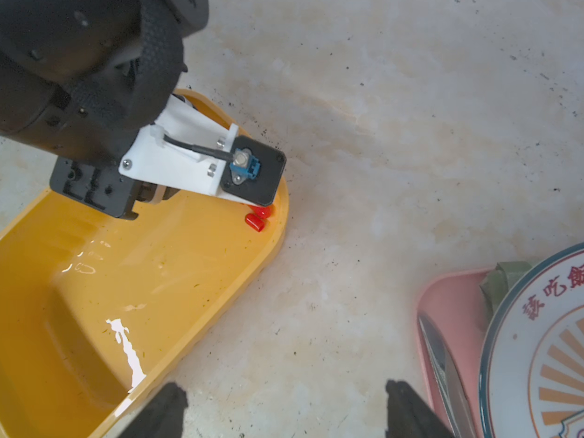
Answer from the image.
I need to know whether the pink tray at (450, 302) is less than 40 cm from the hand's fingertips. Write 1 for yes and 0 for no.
1

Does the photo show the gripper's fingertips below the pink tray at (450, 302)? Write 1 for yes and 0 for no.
1

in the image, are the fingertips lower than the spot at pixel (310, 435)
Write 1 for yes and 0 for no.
0

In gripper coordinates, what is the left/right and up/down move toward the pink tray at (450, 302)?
right 12.1 cm, then down 7.6 cm

